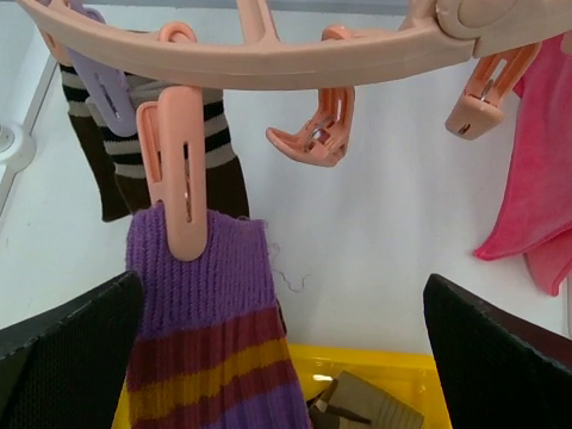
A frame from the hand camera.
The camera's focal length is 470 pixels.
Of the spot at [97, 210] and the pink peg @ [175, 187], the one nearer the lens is the pink peg @ [175, 187].
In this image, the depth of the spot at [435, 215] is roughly 47.6 centimeters.
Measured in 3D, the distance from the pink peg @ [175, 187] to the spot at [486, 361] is 9.5 centimeters.
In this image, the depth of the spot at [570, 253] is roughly 36.2 centimeters.
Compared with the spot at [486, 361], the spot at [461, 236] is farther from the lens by 36.3 centimeters.
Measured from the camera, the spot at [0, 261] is 49.4 centimeters away.
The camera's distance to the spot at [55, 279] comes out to 47.9 centimeters.
